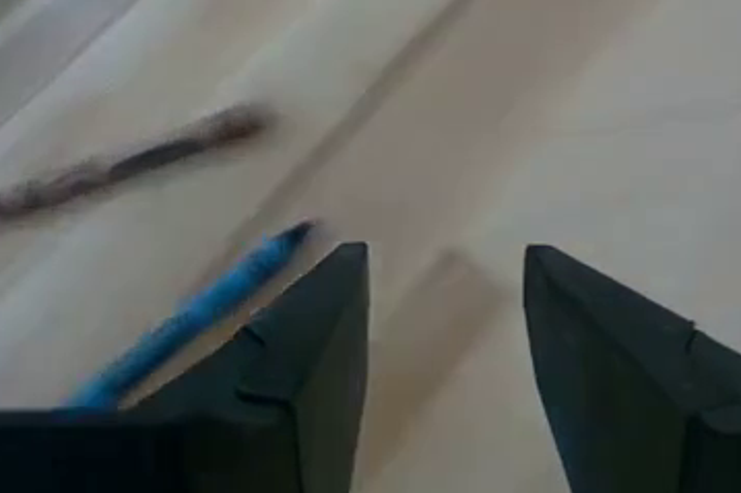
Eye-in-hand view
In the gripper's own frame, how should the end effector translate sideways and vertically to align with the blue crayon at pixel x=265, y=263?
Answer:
Left by 4.4 cm, down by 3.6 cm.
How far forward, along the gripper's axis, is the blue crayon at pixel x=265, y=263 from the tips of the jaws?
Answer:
6.8 cm.
